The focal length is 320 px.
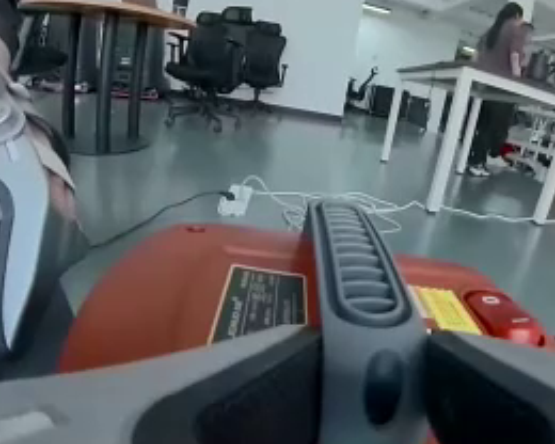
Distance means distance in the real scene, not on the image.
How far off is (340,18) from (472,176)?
254.0 centimetres

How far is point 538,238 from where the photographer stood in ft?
3.712

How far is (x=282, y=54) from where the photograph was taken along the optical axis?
351.8 cm

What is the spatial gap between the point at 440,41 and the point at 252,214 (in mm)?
5893

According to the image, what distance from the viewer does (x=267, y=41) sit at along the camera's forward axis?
3242 mm

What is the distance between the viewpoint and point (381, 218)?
119.8cm

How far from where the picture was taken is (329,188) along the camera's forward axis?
4.919 ft

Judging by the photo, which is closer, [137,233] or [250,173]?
[137,233]

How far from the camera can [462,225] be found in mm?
1206

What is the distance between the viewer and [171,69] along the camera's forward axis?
8.667 ft

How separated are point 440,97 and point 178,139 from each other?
5660 millimetres

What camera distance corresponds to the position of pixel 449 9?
12.480 ft

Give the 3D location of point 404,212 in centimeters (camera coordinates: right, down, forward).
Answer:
(52.4, -3.0, 127.4)

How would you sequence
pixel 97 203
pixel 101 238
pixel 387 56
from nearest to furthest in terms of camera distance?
1. pixel 101 238
2. pixel 97 203
3. pixel 387 56

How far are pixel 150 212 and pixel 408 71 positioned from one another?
5.359 feet

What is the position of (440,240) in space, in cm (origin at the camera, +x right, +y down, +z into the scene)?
(58.0, 8.2, 106.5)

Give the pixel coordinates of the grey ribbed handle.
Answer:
(344, 261)

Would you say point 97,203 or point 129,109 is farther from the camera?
point 129,109
